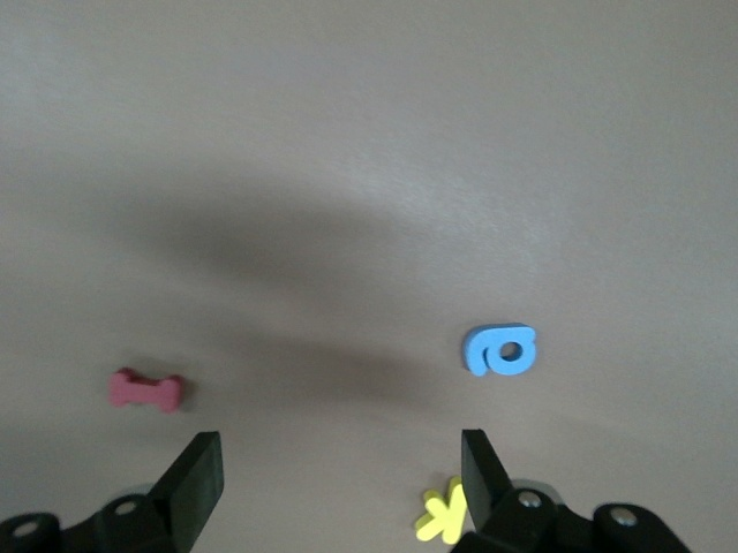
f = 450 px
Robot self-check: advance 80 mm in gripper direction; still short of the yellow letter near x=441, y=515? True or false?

False.

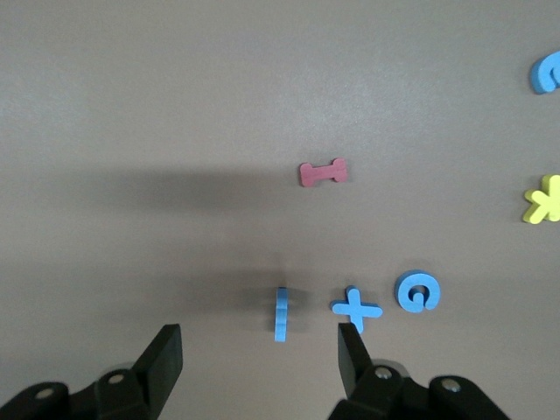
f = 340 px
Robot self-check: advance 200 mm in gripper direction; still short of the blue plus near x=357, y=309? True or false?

False.

